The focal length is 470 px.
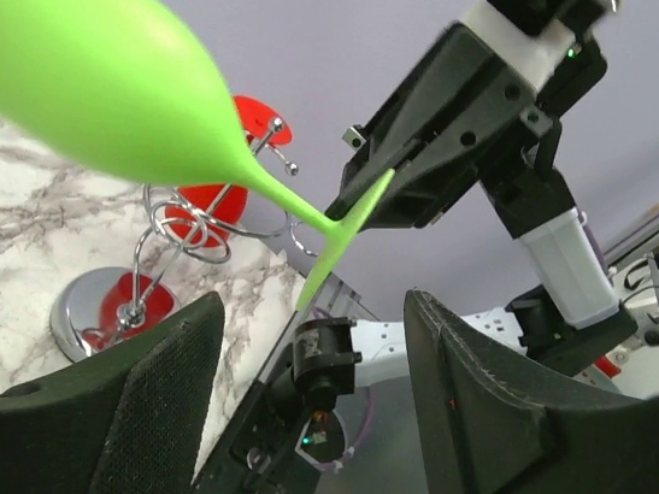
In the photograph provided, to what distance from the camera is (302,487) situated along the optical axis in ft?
1.792

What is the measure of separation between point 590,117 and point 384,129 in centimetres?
51.0

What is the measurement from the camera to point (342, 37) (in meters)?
0.682

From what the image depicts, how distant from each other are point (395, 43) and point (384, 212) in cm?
49.7

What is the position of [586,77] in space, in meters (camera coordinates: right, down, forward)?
(0.176, -0.116, 0.316)

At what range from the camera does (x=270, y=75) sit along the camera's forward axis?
0.737 meters

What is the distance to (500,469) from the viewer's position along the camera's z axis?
66 mm

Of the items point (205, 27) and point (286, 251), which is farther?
point (286, 251)

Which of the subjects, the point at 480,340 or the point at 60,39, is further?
the point at 60,39

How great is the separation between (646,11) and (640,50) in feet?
0.146

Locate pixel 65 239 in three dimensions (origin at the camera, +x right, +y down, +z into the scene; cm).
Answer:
(-31.6, -0.9, 56.8)

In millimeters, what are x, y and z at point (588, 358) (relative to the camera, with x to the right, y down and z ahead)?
(280, 120, 503)

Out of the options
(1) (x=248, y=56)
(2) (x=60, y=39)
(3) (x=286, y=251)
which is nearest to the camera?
(2) (x=60, y=39)

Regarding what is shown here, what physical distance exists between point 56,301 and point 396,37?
0.547 meters

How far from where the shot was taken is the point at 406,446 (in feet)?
2.283

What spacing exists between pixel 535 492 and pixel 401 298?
79.7 cm

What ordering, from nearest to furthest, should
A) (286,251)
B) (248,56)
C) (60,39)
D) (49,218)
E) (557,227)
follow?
(60,39) < (557,227) < (49,218) < (248,56) < (286,251)

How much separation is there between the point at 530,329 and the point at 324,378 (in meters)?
0.236

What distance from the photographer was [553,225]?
39.5cm

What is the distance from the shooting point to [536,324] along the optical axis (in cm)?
52.5

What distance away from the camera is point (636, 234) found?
663 mm

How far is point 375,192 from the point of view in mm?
213

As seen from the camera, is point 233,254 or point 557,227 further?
point 233,254
